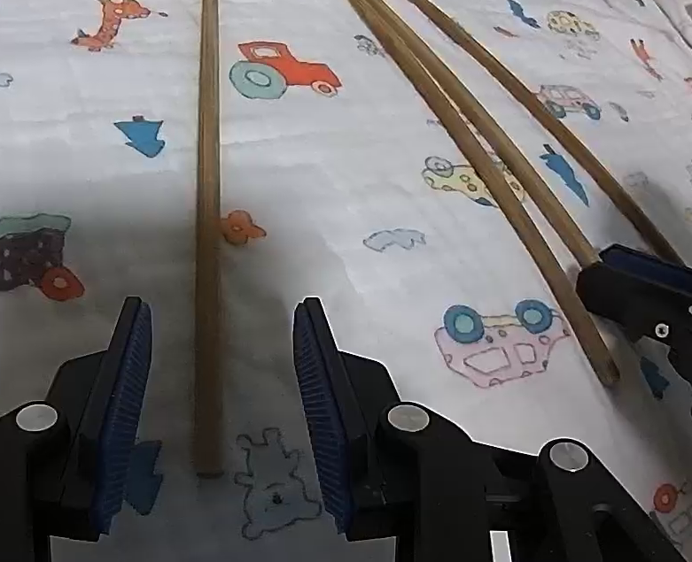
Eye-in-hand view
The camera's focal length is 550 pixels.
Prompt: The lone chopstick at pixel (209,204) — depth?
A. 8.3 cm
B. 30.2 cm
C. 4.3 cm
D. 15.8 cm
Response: D. 15.8 cm

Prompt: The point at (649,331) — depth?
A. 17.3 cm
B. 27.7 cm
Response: A. 17.3 cm

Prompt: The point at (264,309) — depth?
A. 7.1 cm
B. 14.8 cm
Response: B. 14.8 cm

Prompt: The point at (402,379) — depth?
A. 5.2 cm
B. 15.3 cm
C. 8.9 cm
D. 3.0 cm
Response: B. 15.3 cm

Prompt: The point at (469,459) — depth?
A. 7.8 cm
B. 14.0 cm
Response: A. 7.8 cm

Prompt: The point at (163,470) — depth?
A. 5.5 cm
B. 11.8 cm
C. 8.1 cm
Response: B. 11.8 cm

